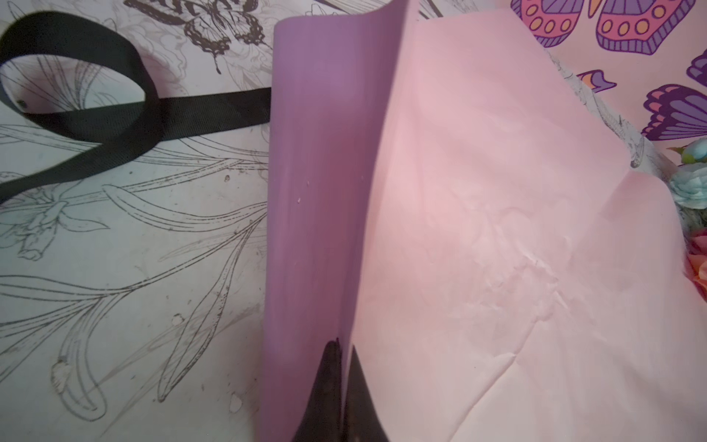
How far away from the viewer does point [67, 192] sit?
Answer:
around 11.5 cm
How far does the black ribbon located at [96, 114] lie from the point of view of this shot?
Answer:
around 12.7 cm
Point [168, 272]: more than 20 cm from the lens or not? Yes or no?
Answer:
no
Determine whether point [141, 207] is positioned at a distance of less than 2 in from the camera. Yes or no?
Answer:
no
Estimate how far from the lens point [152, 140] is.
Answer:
around 13.2 cm
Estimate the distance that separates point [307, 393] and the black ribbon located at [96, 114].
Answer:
around 16.8 cm
